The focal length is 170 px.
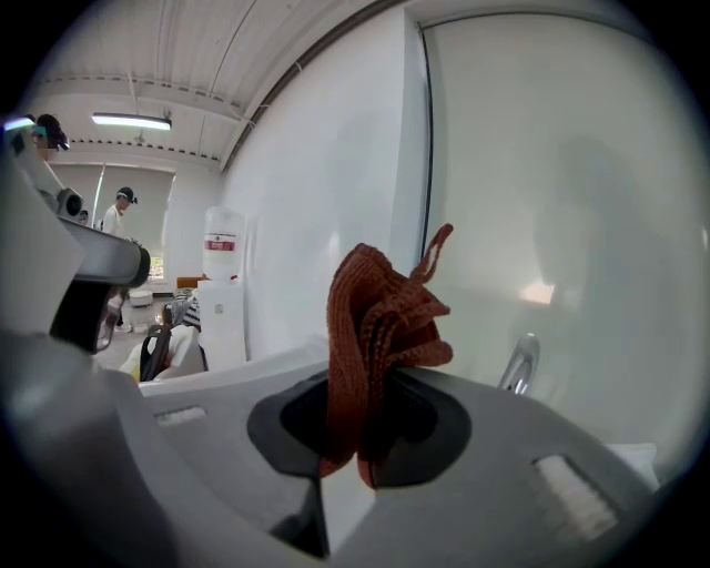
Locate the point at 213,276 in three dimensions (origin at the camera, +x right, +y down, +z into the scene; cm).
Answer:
(-89.6, -1.6, 84.3)

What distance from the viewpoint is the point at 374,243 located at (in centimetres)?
38.6

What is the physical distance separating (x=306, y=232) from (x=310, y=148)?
1.267 feet

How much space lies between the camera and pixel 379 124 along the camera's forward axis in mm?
369

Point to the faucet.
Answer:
(517, 364)

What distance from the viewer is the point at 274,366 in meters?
0.398

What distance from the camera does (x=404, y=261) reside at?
435mm

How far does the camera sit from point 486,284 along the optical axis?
0.361m

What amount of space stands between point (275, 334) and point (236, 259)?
0.589m

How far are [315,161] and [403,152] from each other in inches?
14.14

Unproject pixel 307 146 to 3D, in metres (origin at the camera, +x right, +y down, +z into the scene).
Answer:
(-0.217, -0.569, 0.590)

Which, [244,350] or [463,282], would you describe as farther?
[244,350]

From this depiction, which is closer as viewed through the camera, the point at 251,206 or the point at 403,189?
the point at 403,189

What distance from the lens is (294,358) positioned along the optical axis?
0.449 m

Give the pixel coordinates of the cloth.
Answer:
[376, 334]

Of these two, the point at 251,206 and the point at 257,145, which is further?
the point at 257,145

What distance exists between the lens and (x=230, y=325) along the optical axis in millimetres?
883

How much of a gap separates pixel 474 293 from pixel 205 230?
133.0 cm

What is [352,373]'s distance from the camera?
0.070 meters
